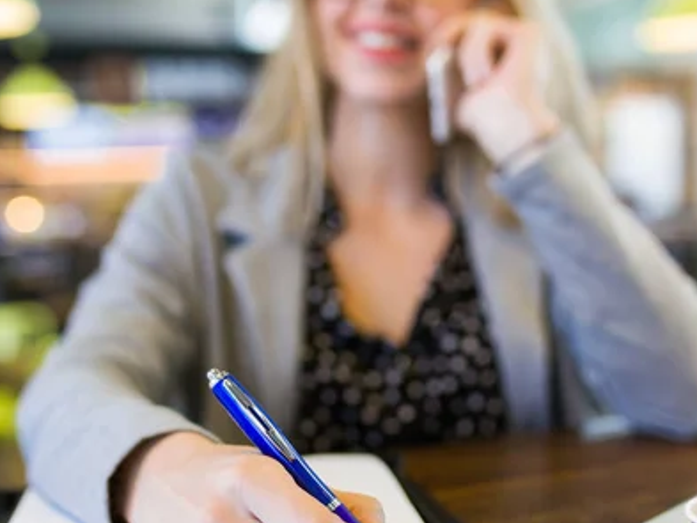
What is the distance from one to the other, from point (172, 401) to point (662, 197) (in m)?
7.75

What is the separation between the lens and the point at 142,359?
1071 millimetres

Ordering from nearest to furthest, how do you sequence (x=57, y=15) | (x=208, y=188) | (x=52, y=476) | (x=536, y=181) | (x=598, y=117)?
(x=52, y=476) < (x=536, y=181) < (x=208, y=188) < (x=598, y=117) < (x=57, y=15)

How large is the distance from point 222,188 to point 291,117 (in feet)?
0.54

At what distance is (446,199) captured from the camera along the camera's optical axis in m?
1.41

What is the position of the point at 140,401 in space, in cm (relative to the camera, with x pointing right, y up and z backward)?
(-17, -12, -83)

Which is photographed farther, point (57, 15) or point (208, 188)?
point (57, 15)

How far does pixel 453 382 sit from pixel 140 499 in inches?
24.8

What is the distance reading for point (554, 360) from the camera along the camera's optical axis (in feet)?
4.43

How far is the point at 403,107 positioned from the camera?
4.51ft

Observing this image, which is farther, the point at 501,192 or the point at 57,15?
the point at 57,15

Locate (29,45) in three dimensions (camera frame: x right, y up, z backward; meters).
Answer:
(-2.90, 1.96, -9.11)

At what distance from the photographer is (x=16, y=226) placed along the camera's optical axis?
8878mm

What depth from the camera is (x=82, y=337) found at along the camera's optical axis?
3.46 ft

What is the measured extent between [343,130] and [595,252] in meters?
0.43

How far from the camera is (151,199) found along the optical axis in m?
1.31

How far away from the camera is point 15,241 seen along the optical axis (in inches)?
311

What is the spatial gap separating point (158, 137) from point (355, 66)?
826cm

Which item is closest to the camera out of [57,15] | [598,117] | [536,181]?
[536,181]

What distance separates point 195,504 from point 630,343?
0.68 m

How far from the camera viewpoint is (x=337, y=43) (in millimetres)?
1332

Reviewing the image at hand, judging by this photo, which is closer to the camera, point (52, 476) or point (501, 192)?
point (52, 476)

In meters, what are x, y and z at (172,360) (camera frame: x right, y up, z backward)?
(-0.21, -0.12, -1.21)
